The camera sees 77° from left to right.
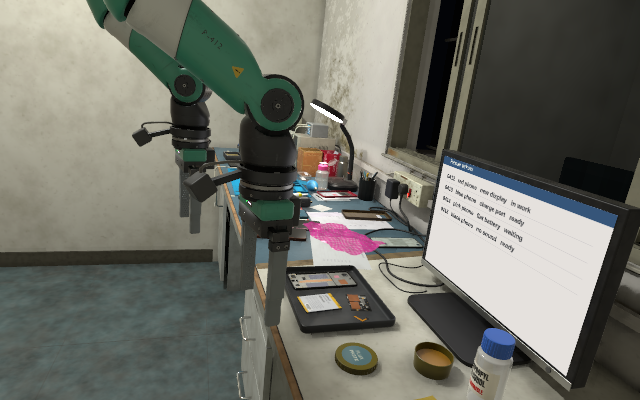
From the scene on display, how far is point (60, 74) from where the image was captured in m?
2.135

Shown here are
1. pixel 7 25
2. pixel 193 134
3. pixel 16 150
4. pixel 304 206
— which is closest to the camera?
pixel 193 134

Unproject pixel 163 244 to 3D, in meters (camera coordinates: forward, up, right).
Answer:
(2.550, -0.280, -0.985)

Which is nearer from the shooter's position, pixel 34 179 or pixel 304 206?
pixel 304 206

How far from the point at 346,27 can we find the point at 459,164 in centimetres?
143.3

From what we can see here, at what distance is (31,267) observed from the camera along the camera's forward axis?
7.726ft

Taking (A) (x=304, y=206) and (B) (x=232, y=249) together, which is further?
(B) (x=232, y=249)

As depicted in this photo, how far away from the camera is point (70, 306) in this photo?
2027 millimetres

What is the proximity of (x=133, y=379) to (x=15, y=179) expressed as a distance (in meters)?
1.387

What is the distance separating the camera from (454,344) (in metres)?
0.734

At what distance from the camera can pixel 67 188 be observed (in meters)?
2.305

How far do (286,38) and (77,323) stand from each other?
1.865m

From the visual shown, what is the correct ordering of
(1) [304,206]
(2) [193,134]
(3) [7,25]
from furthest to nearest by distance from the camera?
(3) [7,25] > (1) [304,206] > (2) [193,134]

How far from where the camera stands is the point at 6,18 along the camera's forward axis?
2.004 metres

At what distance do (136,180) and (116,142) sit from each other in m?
0.241

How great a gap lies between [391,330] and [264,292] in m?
0.274

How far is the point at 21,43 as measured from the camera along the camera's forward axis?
80.71 inches

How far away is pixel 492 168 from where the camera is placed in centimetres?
77.3

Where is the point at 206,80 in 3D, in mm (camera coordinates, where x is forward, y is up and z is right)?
(413, 122, -116)

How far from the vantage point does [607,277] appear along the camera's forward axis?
21.84 inches

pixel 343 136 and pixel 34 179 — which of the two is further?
pixel 34 179

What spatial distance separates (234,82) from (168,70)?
1.034ft

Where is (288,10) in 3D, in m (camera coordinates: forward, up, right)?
(2.349, 1.099, -0.183)
